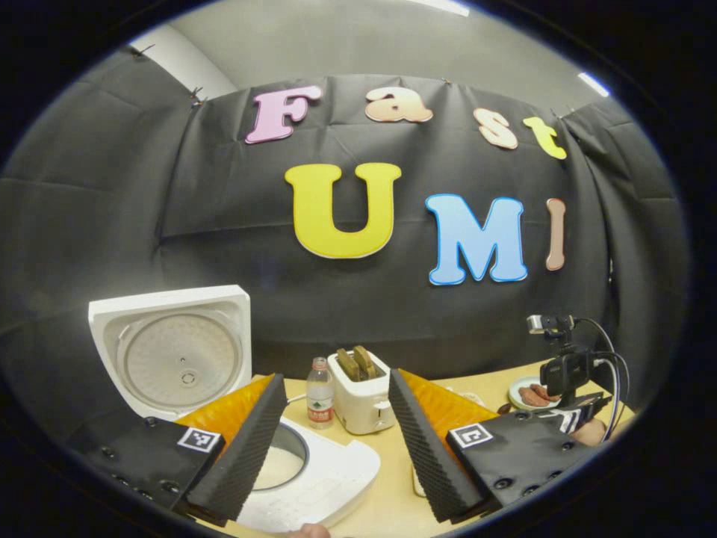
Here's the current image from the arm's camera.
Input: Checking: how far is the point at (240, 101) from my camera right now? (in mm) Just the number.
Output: 681
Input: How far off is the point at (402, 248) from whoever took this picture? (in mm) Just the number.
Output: 719
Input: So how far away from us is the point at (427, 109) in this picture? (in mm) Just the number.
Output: 704
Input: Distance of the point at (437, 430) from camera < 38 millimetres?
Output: No
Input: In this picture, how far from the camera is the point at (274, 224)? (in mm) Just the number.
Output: 693
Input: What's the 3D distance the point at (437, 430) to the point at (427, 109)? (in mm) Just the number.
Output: 1033
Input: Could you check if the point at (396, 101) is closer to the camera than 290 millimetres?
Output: No
